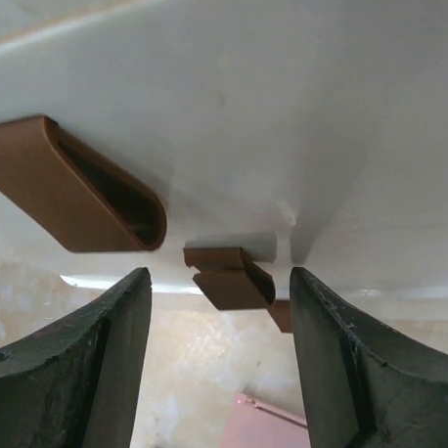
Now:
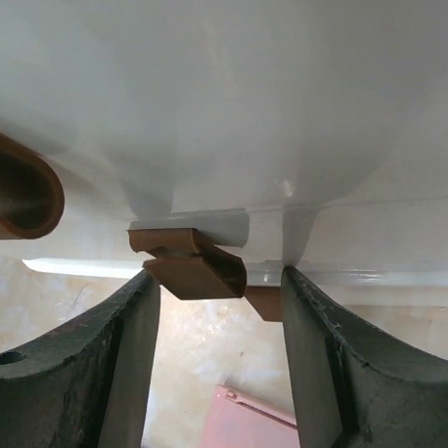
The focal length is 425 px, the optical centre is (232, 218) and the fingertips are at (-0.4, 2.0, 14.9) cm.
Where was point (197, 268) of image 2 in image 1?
[238, 281]
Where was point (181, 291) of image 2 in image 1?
[220, 301]
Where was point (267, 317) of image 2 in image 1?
[283, 328]
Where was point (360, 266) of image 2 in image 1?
[367, 283]
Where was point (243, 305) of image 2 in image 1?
[260, 318]
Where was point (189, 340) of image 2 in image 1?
[209, 352]
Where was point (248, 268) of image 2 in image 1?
[276, 283]
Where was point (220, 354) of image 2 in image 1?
[238, 364]
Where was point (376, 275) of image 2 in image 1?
[381, 290]
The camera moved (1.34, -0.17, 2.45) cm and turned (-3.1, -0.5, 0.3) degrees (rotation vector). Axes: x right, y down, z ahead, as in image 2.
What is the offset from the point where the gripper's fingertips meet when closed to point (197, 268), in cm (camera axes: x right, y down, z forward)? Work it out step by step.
In image 1: (238, 281)
Lens distortion: small
Without the rotation = (238, 281) rotated by (3.1, 0.5, -0.3) degrees = (242, 258)
Disparity in x = 242 - 197 = 45 px
Pixels from centre = 242 - 232 = 10 px
Depth = (focal length * move right - pixels from centre * move ahead) / disparity = (425 * 1.34 - 10 * 2.45) / 45 = (569.5 - 24.5) / 45 = 545 / 45 = 12.1 cm
Right of the camera = (x - centre x) * depth / focal length = (197 - 232) * 12.1 / 425 = -1.0 cm
Down from the camera = (y - centre y) * depth / focal length = (268 - 218) * 12.1 / 425 = 1.4 cm
From the fingertips = (right, down, depth) - fingertips = (-1.0, 1.4, 12.1) - (-0.4, 2.0, 14.9) = (-0.6, -0.6, -2.8) cm
Would the fingertips close on that exact spot? no
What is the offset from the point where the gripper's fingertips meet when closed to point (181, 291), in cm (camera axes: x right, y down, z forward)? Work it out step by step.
In image 1: (220, 301)
Lens distortion: small
Without the rotation = (220, 301) rotated by (3.1, 0.5, -0.3) degrees = (224, 277)
Disparity in x = 224 - 181 = 43 px
Pixels from centre = 224 - 232 = -8 px
Depth = (focal length * move right - pixels from centre * move ahead) / disparity = (425 * 1.34 - (-8) * 2.45) / 43 = (569.5 - (-19.6)) / 43 = 589.1 / 43 = 13.7 cm
Right of the camera = (x - centre x) * depth / focal length = (181 - 232) * 13.7 / 425 = -1.6 cm
Down from the camera = (y - centre y) * depth / focal length = (291 - 218) * 13.7 / 425 = 2.4 cm
From the fingertips = (right, down, depth) - fingertips = (-1.6, 2.4, 13.7) - (-0.4, 2.0, 14.9) = (-1.2, 0.4, -1.2) cm
Would the fingertips close on that exact spot? yes
